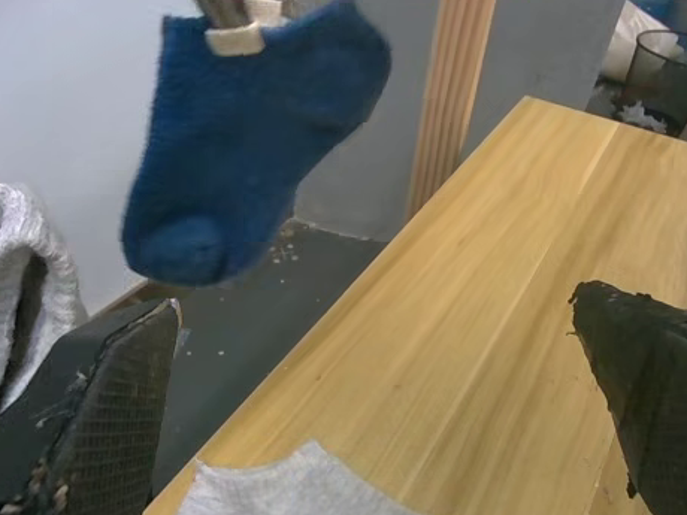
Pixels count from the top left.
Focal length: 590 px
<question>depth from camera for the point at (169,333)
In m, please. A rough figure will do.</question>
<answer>Depth: 0.10 metres.</answer>
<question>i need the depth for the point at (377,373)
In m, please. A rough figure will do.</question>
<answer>The depth is 0.35 metres.</answer>
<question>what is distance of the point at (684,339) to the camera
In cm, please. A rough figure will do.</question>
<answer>Looks like 8 centimetres.</answer>
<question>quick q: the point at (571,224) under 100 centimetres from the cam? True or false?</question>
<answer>True</answer>
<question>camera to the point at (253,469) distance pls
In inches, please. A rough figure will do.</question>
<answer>The depth is 12 inches.</answer>
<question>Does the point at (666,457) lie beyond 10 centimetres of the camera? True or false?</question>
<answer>False</answer>
